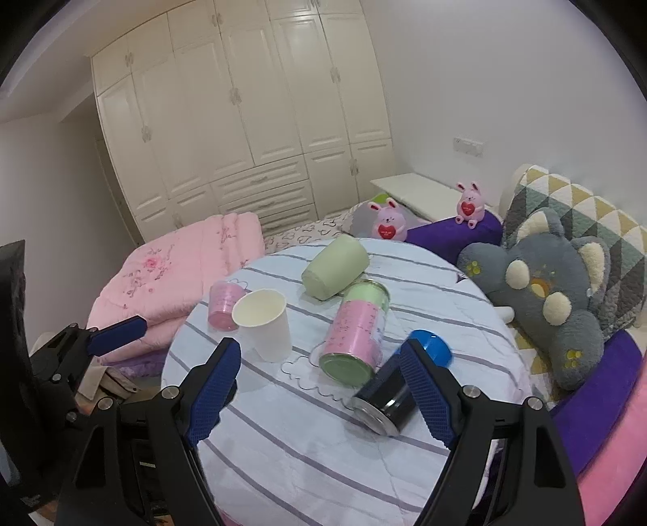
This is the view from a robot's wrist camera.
1. camera to point (127, 149) distance pls
1.37 metres
2. Is distance camera to point (361, 319) smaller than 0.7 metres? True or false?
True
3. What depth would a depth sensor at the camera report for point (334, 134)?
1.77 metres
